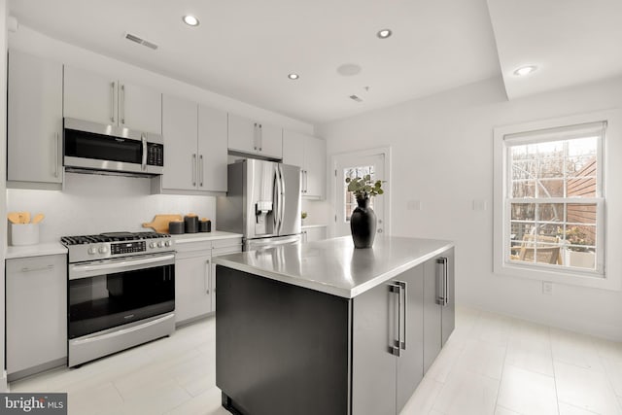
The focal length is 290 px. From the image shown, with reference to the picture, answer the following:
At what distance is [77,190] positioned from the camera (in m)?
2.69

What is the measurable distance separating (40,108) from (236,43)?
5.38ft

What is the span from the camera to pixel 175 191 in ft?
10.2

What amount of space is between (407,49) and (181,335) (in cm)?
340

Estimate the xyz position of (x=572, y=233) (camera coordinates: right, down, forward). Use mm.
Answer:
(2667, 267, 2922)

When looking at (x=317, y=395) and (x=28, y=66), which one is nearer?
(x=317, y=395)

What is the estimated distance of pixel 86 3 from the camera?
2076 millimetres

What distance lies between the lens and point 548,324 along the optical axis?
9.63 ft

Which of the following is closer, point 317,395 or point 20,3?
point 317,395

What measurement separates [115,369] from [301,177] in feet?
10.3

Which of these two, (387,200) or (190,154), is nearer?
(190,154)

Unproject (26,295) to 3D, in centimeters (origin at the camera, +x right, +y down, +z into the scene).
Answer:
(-195, 61, 197)

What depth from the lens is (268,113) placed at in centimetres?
444

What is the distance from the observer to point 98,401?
1.77m

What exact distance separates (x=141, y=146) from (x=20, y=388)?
6.54 ft

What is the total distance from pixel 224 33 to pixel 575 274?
13.2 ft

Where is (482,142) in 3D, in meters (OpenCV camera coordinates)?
(2.00, -0.76, 3.35)

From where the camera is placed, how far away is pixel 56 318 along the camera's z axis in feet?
6.84

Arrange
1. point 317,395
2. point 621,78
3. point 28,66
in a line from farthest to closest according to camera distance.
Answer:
point 621,78, point 28,66, point 317,395

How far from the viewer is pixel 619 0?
1627mm

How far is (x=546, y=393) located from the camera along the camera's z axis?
1.84 metres

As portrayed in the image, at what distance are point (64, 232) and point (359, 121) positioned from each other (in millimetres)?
3891

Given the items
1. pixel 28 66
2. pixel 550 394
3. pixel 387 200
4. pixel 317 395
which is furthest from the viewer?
pixel 387 200
